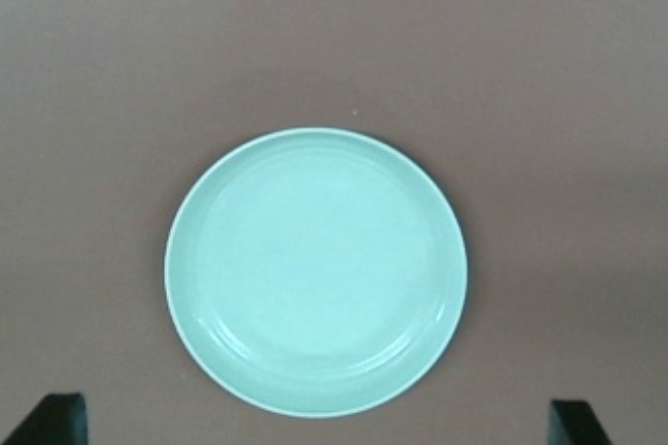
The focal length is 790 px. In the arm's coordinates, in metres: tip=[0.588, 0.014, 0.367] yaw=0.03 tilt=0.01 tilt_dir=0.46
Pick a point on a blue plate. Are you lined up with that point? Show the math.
Blue plate: pixel (315, 261)
Where the gripper would land: (352, 159)
Error right in the picture ≈ -0.026 m
Error up in the picture ≈ -0.070 m
Picture right, in the arm's axes = (cos(yaw), sin(yaw)) = (cos(0.03), sin(0.03)) = (1.000, 0.030)
Picture up, in the arm's axes = (-sin(yaw), cos(yaw)) = (-0.030, 1.000)
Move = error right × picture right + error up × picture up = -0.026 × (1.000, 0.030) + (-0.070) × (-0.030, 1.000) = (-0.024, -0.071) m
Goal = tip + move = (0.588, 0.014) + (-0.024, -0.071) = (0.564, -0.057) m
Length of the move = √((-0.024)² + (-0.071)²) = 0.075 m
Lined up (within 0.02 m)? 0.075 ≥ 0.02, so no
